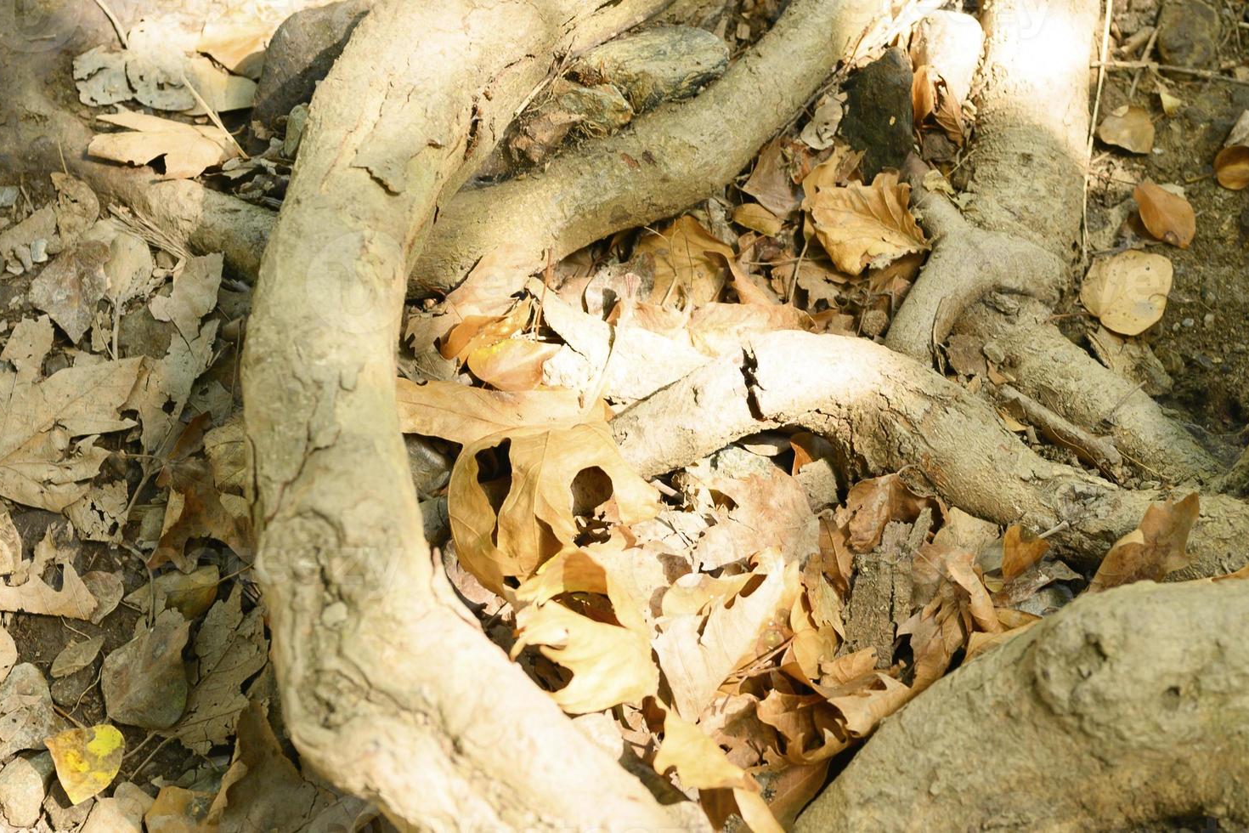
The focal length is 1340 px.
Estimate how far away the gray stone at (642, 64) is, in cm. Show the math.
Edge pixels: (581, 83), (713, 34)
Actual span ≈ 34.2 cm
Span in pixels = √((713 - 581)² + (83 - 34)²) = 141 px
Depth = focal length · actual span / span in pixels = 1340 · 34.2 / 141 = 325.0 cm
